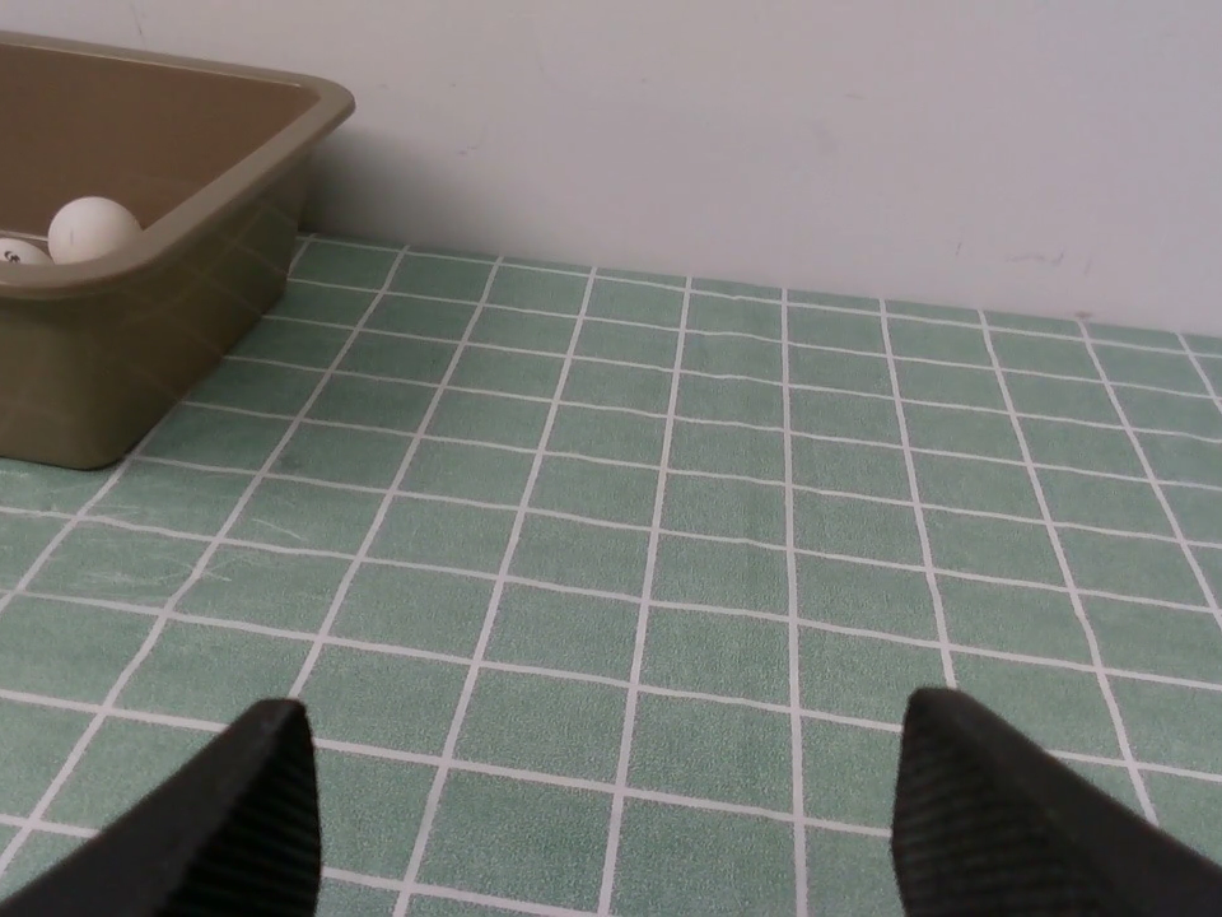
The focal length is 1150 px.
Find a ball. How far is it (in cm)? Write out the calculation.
Location: (92, 227)
Edges: (49, 241), (132, 214)
Size in pixels = sqrt((132 - 49)**2 + (241 - 214)**2) = 87 px
Actual size ~ 3.7 cm
Depth = focal length * actual size / size in pixels = 1150 * 3.7 / 87 = 48.9 cm
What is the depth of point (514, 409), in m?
0.474
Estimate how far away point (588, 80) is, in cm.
54.3
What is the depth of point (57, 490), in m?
0.404
